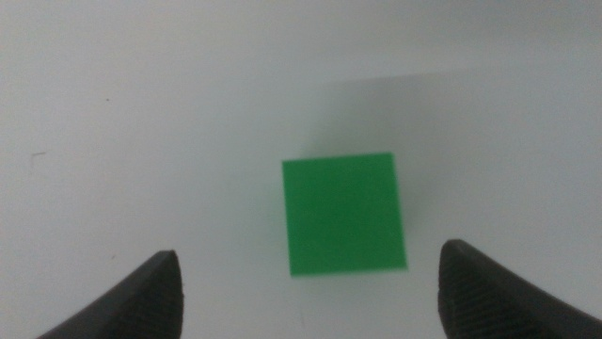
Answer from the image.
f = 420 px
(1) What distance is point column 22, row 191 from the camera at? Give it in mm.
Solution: 240 mm
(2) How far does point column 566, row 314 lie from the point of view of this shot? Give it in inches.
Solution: 3.1 in
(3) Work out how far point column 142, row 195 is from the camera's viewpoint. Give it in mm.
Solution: 238 mm
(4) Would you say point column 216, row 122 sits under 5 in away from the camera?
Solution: No
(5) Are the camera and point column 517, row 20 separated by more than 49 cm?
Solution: No
